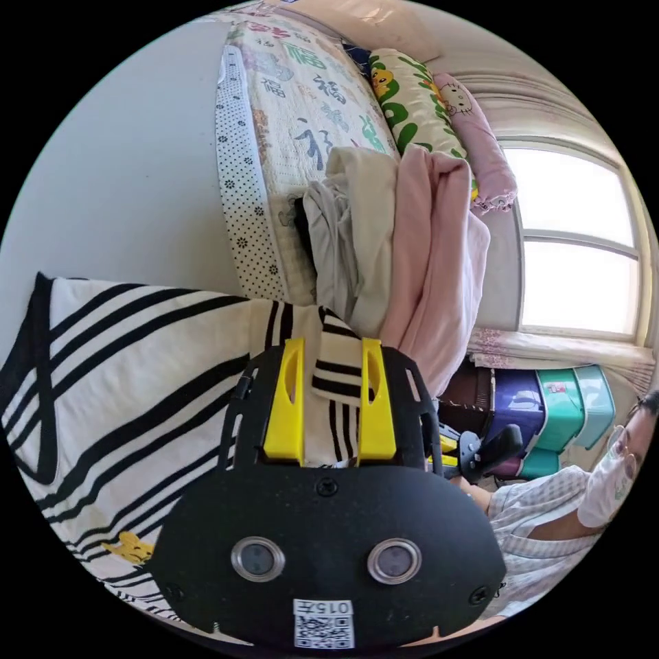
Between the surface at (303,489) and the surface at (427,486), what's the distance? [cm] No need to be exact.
4cm
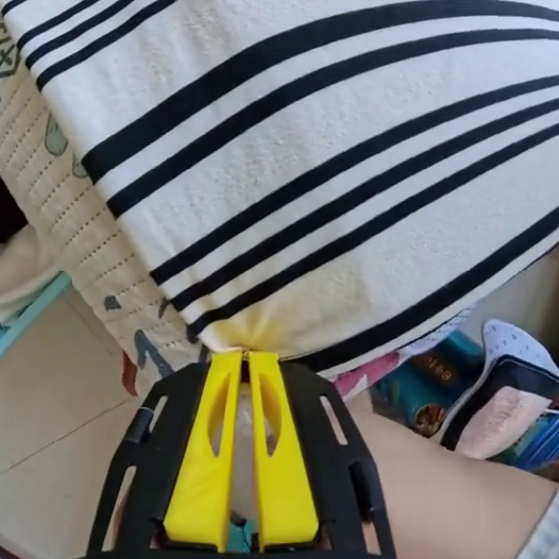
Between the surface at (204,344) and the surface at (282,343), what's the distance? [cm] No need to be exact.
4cm
